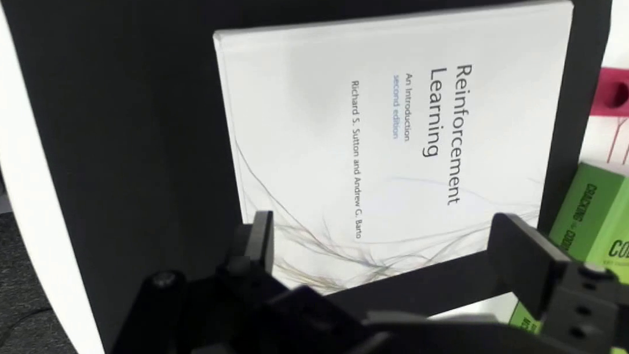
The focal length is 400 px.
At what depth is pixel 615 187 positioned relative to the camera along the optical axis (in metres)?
0.362

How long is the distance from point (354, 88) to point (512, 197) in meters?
0.170

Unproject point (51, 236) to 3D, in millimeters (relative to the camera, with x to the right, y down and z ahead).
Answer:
(-168, 38, 248)

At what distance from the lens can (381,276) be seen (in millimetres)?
303

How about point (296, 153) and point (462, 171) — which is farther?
point (462, 171)

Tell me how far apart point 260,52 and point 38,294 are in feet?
3.651

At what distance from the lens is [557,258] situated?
12.2 centimetres

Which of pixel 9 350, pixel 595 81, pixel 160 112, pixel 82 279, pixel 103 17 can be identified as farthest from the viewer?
pixel 9 350

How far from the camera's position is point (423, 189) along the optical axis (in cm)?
28.8

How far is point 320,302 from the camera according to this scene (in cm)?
9.3

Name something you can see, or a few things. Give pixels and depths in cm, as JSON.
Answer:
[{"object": "white book", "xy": [395, 142], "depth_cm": 26.7}, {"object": "black mat", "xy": [128, 142], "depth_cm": 24.2}]

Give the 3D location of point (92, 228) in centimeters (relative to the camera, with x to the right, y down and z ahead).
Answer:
(-14.4, 3.4, 25.3)

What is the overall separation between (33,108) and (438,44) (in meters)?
0.243

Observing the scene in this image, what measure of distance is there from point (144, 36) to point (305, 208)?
141mm

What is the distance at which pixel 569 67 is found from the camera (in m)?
0.343

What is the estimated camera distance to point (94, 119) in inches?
9.11

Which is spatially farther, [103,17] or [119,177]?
[119,177]

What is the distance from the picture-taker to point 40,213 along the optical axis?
9.47 inches
